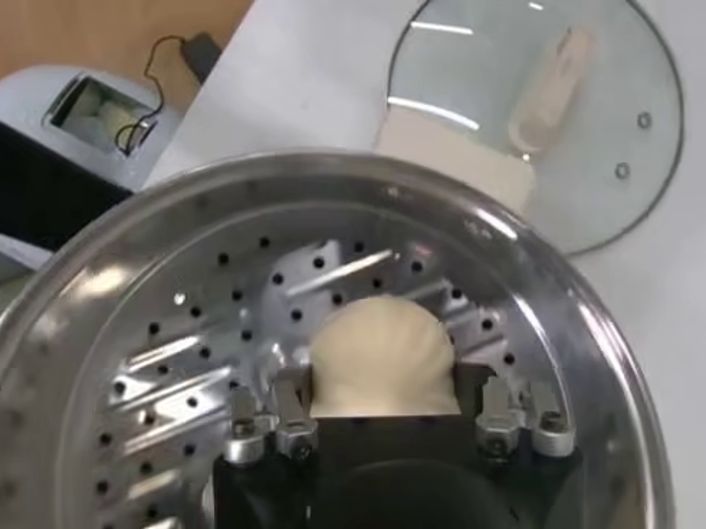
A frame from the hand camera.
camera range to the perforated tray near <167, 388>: 10.5 inches
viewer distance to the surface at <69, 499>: 10.0 inches
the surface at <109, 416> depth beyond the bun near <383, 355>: 1.4 inches
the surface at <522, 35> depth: 18.1 inches
